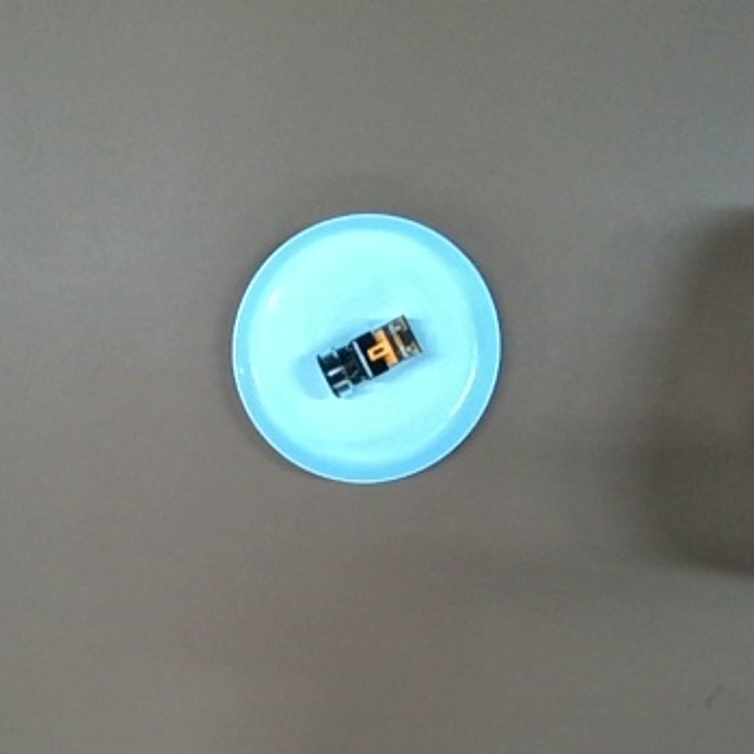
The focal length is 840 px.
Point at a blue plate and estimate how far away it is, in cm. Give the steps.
Location: (366, 268)
Edges: (367, 214), (367, 482)
Size in pixels = 482 - 214 = 268 px
Physical size: about 18.6 cm
Distance from the camera = focal length * physical size / size in pixels = 840 * 18.6 / 268 = 58.3 cm
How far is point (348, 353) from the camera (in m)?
0.570
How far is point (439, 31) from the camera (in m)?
0.558
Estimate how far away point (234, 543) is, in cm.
63.6
